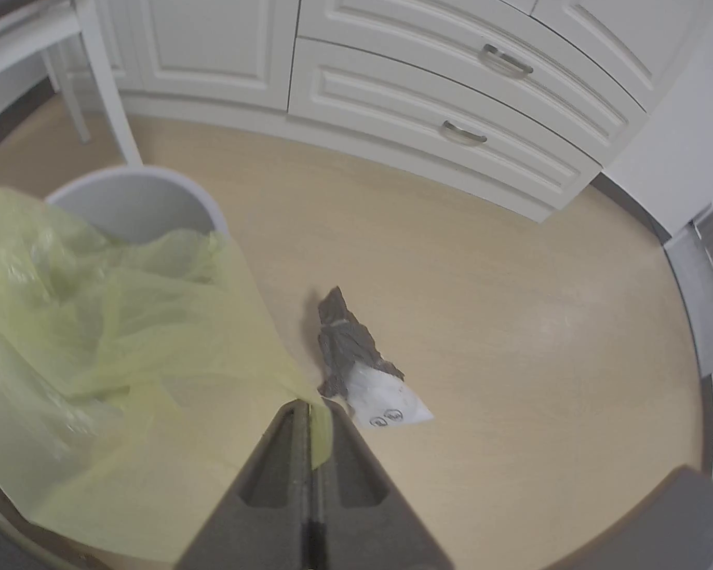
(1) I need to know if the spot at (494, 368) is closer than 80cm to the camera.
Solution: Yes.
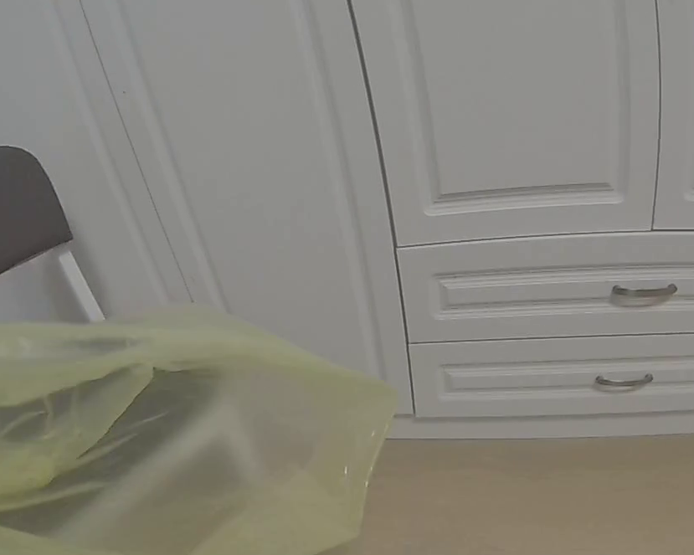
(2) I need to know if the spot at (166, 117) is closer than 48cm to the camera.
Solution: No.
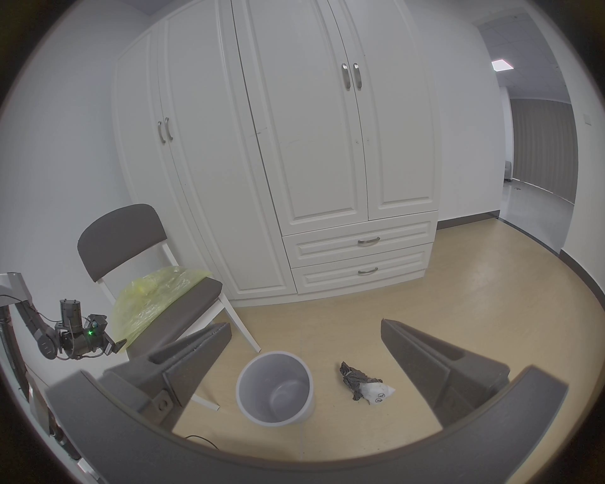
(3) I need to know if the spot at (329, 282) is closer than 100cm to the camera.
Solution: Yes.
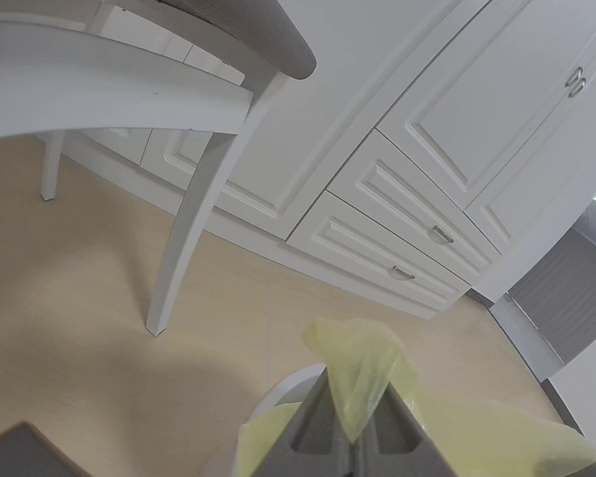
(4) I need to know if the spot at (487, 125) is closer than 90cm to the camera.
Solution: Yes.
